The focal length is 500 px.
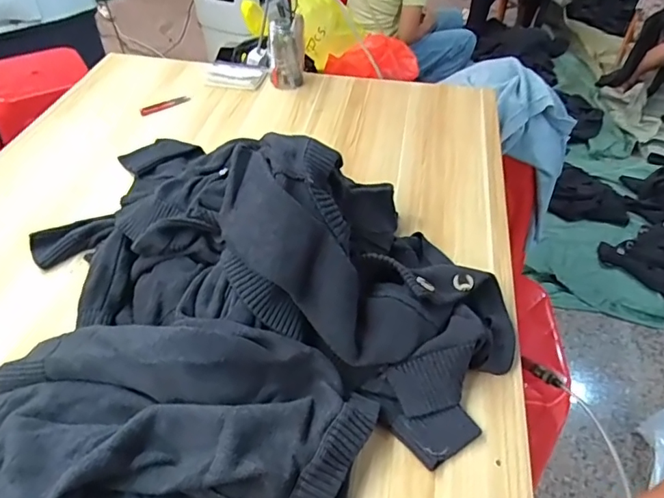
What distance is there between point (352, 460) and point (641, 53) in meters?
2.633

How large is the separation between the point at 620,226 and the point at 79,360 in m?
1.920

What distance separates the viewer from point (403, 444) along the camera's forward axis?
1.948ft

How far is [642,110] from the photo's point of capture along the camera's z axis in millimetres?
2414

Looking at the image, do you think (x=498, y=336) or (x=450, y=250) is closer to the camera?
(x=498, y=336)

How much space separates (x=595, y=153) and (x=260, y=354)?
6.888ft

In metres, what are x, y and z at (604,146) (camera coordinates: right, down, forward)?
(1.216, -0.460, 2.229)

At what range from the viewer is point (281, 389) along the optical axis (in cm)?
58.5

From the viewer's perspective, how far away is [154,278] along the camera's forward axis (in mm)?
678

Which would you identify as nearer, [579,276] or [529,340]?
[529,340]

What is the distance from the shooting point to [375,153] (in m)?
1.029

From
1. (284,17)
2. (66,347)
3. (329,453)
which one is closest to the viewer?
(329,453)

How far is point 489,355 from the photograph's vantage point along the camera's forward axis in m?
0.653

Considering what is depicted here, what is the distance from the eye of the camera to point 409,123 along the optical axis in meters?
1.093

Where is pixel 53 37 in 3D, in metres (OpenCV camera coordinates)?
(-1.084, -0.825, 1.944)

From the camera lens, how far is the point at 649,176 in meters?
2.062

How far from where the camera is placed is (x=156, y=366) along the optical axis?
21.57 inches

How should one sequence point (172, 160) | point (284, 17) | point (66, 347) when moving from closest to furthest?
point (66, 347)
point (172, 160)
point (284, 17)

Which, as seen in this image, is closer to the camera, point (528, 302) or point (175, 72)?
point (528, 302)

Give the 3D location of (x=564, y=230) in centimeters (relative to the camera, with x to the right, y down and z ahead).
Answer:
(87.3, -6.8, 187.3)

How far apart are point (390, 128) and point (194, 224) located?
1.809ft

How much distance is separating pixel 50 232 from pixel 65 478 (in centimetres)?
46.2

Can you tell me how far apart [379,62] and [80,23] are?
1.401 m
